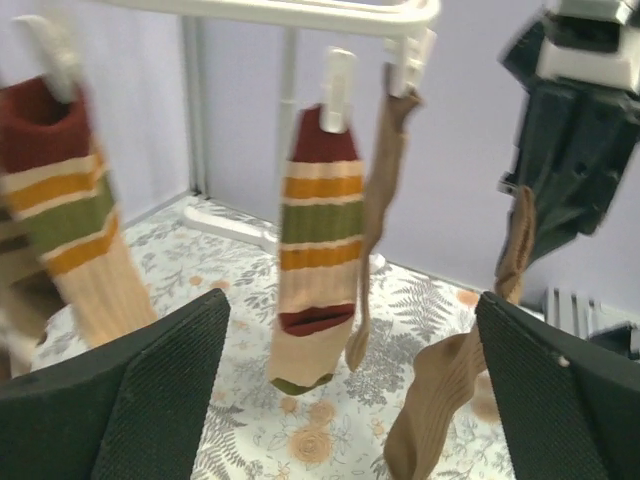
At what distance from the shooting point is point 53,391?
7.0cm

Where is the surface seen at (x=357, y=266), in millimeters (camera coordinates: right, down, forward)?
(33, 23, 372)

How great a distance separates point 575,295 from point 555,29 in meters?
0.601

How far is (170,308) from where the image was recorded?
0.620 m

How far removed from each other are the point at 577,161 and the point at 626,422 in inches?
9.44

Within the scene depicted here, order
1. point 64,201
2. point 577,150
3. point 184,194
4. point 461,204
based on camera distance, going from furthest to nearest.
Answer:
point 184,194 → point 461,204 → point 64,201 → point 577,150

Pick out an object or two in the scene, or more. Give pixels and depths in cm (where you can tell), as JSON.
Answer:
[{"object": "tan sock", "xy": [445, 390]}, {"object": "banded sock", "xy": [319, 250], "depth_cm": 34.4}]

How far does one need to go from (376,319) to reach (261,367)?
18.6cm

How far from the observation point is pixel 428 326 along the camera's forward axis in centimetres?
62.9

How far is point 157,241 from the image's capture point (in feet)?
2.486

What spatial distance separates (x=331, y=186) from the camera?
323mm

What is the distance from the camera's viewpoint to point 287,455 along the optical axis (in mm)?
446

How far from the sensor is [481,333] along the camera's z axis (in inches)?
5.55

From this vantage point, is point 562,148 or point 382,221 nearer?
point 562,148

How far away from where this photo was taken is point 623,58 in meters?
0.235

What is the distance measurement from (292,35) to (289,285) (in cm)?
36.8

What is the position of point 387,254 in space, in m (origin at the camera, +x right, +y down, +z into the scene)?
(0.136, 0.029, 0.847)

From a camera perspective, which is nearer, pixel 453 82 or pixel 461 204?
pixel 453 82
